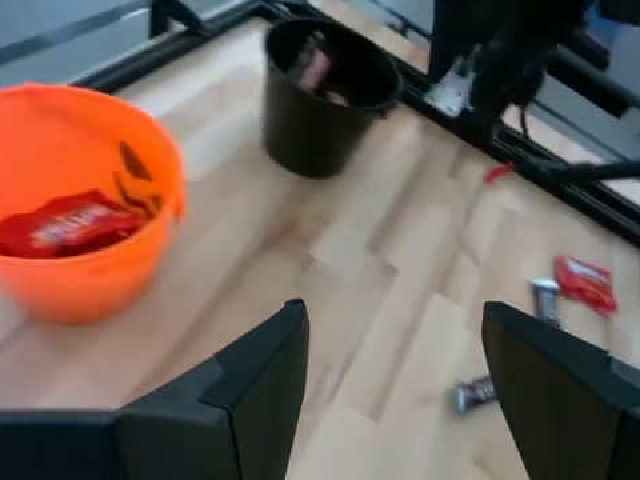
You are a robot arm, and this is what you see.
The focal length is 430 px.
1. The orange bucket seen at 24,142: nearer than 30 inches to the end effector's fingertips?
Yes.
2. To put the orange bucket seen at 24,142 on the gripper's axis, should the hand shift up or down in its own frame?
Up.
